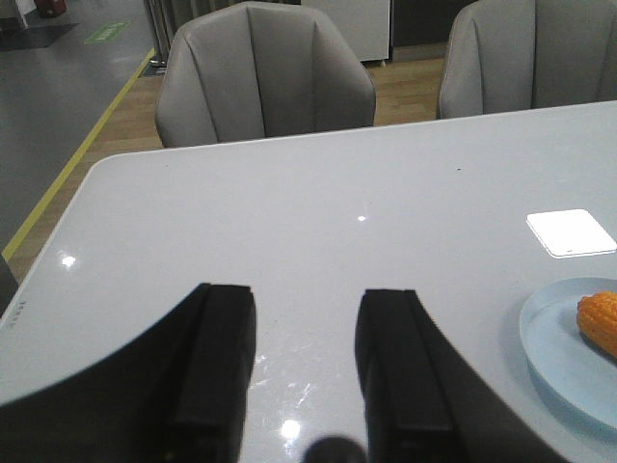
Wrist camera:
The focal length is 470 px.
<question>For this image, determine the depth of point column 298, row 441.
A) 41 cm
B) 72 cm
C) 24 cm</question>
<answer>A</answer>
<question>Tell me the distance from the viewpoint to point column 584, row 253.
A) 57 cm
B) 28 cm</question>
<answer>A</answer>
<question>Which sits closer to the camera, point column 173, row 332 or point column 528, row 327, in this frame?
A) point column 173, row 332
B) point column 528, row 327</question>
<answer>A</answer>
<question>Quick one: depth of point column 351, row 221?
A) 66 cm
B) 104 cm
C) 42 cm
D) 163 cm</question>
<answer>A</answer>
<question>closer to camera: point column 286, row 312 or point column 468, row 360?
A) point column 286, row 312
B) point column 468, row 360</question>
<answer>B</answer>
<question>Point column 298, row 441 from point column 584, row 253, distance?
A) 180 cm
B) 40 cm
C) 85 cm</question>
<answer>B</answer>
<question>I'd like to know the distance between point column 468, row 360 and point column 351, row 221.
A) 58 cm
B) 17 cm
C) 26 cm
D) 38 cm</question>
<answer>C</answer>
<question>How distant is point column 286, row 312 from point column 173, row 332?
A) 22 cm
B) 45 cm</question>
<answer>B</answer>
